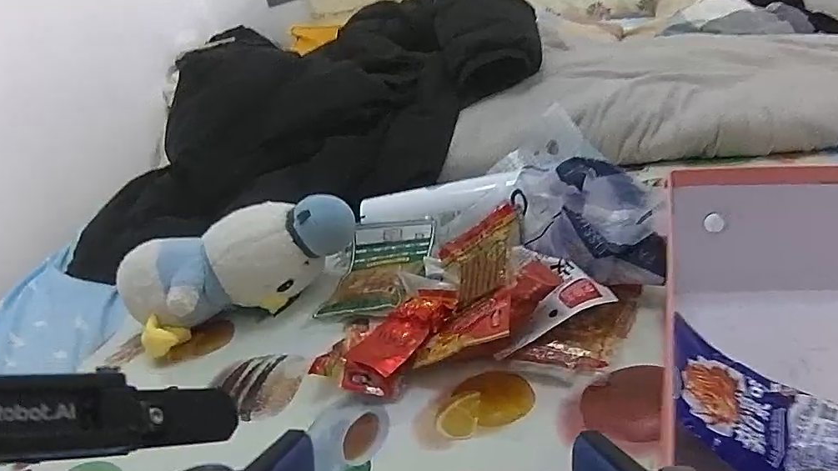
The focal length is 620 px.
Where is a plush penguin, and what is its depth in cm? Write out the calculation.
Pixel: (262, 255)
Edge pixels: (222, 219), (256, 307)
Size in the image = sqrt((256 - 222)^2 + (307 - 219)^2) = 94 px
Real size ≈ 9.6 cm
Depth = focal length * real size / size in the image = 620 * 9.6 / 94 = 63.3 cm
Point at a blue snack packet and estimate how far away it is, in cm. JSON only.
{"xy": [771, 432], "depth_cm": 32.0}
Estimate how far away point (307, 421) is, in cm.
47.5
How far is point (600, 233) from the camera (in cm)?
51.4
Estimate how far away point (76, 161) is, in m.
1.501
